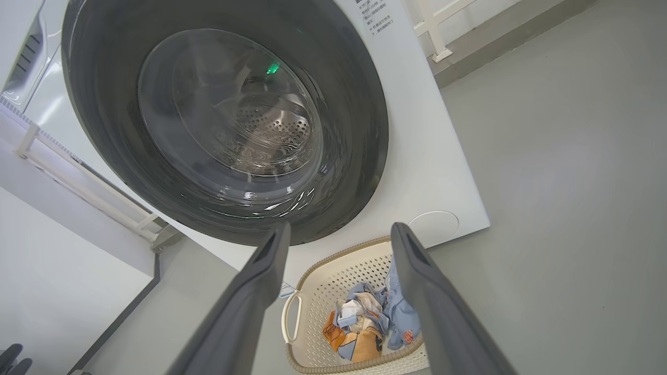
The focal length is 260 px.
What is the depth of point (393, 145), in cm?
40.7
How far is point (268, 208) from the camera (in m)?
0.493
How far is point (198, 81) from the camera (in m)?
0.387
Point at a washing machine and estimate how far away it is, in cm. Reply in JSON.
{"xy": [251, 110], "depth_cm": 43.0}
